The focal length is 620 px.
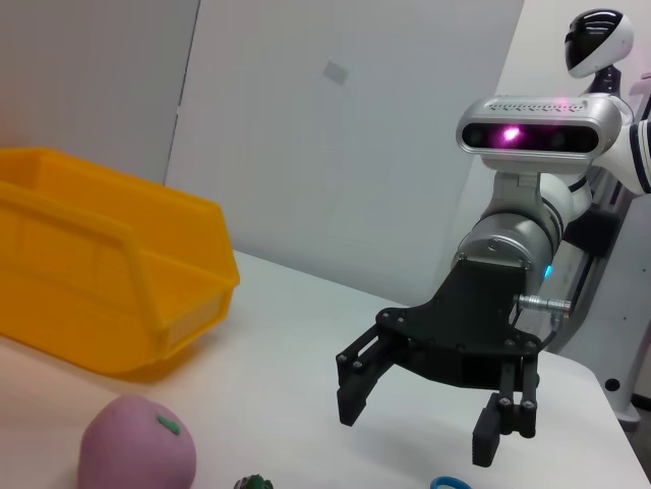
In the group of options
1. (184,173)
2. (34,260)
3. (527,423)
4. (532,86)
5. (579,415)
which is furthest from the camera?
(532,86)

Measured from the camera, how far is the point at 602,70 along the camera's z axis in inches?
77.68

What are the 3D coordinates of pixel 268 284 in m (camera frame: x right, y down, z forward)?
(-0.061, 0.045, 0.741)

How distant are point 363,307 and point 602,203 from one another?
5.016 ft

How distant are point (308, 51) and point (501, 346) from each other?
0.548 metres

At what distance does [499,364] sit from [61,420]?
26.9 centimetres

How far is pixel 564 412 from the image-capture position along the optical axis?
60.9cm

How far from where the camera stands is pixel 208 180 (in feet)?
2.795

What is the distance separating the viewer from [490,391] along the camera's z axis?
609 millimetres

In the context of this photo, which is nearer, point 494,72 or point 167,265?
point 167,265

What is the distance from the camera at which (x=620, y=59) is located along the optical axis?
76.60 inches

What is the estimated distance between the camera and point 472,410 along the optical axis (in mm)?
561

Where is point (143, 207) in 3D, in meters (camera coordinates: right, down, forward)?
(-0.154, -0.035, 0.547)

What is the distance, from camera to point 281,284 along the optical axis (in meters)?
0.753

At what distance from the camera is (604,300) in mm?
1937

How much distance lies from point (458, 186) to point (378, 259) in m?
0.139

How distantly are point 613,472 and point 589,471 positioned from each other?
2.7cm

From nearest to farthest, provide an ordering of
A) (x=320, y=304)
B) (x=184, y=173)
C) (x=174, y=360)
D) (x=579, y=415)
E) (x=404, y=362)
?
(x=404, y=362) < (x=174, y=360) < (x=579, y=415) < (x=320, y=304) < (x=184, y=173)

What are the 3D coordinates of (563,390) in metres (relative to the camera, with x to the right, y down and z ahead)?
(0.258, 0.152, 0.661)

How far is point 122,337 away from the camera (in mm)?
436

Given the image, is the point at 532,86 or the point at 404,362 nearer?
the point at 404,362

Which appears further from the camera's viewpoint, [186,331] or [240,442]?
[186,331]

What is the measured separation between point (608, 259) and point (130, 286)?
181.0cm
